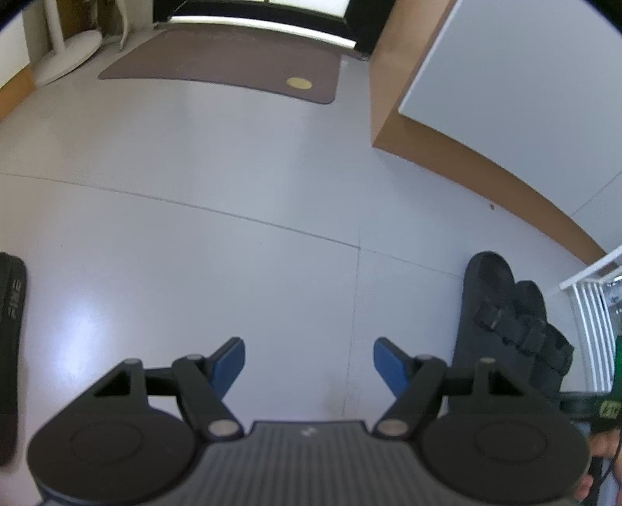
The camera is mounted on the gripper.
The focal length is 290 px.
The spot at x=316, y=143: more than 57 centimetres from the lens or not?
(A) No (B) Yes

(A)

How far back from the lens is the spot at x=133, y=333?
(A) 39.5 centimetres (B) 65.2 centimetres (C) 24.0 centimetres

(C)

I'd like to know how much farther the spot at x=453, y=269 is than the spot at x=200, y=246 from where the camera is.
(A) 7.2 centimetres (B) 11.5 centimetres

(A)

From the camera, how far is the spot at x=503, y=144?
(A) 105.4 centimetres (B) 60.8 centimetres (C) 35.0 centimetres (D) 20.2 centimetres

(C)

